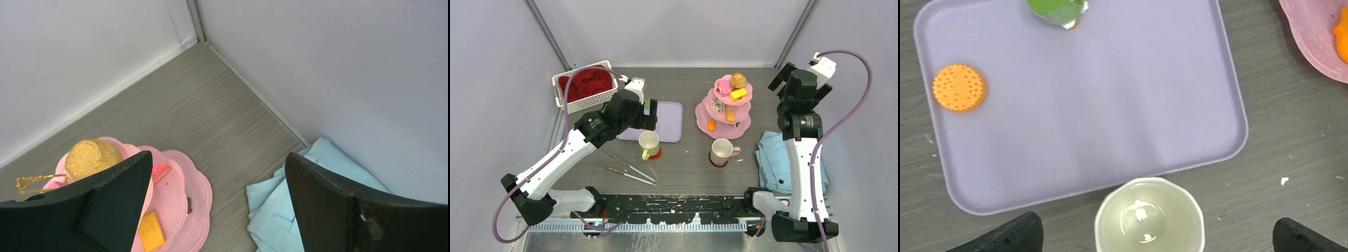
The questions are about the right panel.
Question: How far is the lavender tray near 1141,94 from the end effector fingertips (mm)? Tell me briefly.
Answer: 277 mm.

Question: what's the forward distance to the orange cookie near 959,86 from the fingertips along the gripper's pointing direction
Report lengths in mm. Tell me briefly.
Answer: Close to 227 mm.

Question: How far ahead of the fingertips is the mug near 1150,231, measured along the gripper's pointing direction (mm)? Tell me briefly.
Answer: The mug near 1150,231: 129 mm.

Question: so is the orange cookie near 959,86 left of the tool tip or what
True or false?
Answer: true

